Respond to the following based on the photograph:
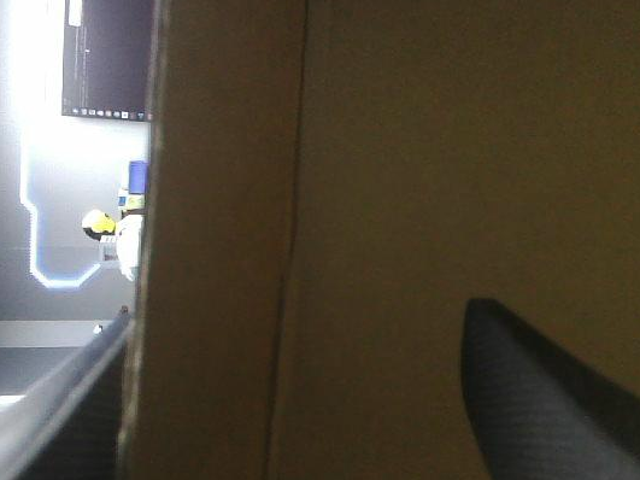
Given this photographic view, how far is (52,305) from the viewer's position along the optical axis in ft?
18.076

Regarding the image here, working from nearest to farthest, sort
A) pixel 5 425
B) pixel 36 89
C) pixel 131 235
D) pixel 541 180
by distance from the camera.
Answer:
1. pixel 5 425
2. pixel 541 180
3. pixel 131 235
4. pixel 36 89

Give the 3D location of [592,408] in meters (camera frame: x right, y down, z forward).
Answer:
(0.035, 0.022, 0.081)

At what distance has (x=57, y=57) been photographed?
4.882 metres

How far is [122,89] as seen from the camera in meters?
5.071

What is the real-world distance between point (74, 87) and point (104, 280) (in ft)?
5.801

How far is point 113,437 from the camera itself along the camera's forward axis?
9.7 cm

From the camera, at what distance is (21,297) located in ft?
17.825

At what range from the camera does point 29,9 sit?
470.9 cm

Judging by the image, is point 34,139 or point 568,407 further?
point 34,139

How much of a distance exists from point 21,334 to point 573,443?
601.0cm

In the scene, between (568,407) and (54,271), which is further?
(54,271)

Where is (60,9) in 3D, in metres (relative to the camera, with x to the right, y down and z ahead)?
(-2.132, -1.901, 4.748)

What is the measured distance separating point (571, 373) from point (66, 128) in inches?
218.41

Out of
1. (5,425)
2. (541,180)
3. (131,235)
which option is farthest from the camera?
(131,235)

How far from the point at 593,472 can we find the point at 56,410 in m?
0.068

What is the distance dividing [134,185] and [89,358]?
2218mm

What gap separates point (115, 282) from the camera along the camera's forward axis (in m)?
5.554

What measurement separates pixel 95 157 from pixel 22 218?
2.773 feet

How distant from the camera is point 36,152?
5.085m

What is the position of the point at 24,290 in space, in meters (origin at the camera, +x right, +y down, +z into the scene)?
(-2.677, 0.451, 5.417)

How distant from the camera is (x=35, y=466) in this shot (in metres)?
0.072

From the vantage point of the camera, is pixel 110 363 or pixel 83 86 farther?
pixel 83 86
